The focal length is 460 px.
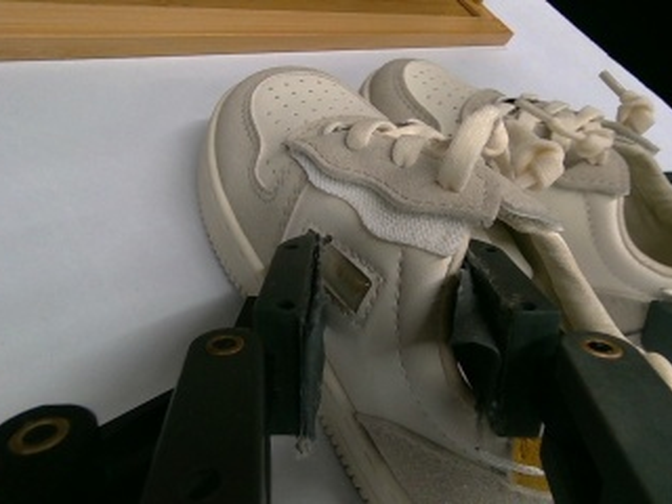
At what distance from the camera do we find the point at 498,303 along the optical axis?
0.258 feet

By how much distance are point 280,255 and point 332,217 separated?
1.7 centimetres

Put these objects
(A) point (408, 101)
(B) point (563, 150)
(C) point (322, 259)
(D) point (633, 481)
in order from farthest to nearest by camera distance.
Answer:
(A) point (408, 101) → (B) point (563, 150) → (C) point (322, 259) → (D) point (633, 481)

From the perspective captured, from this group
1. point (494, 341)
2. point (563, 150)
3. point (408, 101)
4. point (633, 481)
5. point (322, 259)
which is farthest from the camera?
point (408, 101)

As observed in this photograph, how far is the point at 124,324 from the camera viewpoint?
12.4cm

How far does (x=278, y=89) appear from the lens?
0.514 ft

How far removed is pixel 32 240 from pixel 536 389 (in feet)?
0.431

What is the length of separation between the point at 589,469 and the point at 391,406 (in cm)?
4.0

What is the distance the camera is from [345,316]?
0.323 feet

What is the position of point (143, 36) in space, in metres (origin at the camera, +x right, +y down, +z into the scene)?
(-0.076, -0.085, 0.182)

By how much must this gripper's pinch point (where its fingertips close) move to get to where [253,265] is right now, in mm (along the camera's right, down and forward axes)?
(-34, 1, 7)

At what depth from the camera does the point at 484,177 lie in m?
0.105

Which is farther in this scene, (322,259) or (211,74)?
(211,74)

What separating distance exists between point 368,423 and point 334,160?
5.9cm

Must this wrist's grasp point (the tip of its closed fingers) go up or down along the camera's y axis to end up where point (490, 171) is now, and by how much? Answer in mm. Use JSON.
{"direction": "up", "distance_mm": 21}

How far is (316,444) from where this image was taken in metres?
0.108

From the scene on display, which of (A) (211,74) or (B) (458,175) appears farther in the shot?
(A) (211,74)

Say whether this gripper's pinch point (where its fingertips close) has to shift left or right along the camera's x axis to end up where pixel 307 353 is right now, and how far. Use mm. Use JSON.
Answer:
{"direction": "left", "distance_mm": 18}

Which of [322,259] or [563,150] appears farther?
[563,150]

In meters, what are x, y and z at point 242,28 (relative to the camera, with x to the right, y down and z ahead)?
(-0.043, -0.103, 0.210)

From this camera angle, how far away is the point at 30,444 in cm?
5.7

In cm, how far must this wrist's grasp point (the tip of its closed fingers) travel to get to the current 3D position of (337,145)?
3.2

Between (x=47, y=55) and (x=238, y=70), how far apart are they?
0.239ft

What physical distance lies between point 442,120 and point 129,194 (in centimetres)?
11.4

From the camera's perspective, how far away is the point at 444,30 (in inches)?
11.55

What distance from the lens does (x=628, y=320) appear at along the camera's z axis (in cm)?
14.7

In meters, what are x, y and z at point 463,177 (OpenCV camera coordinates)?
(0.027, -0.016, 0.098)
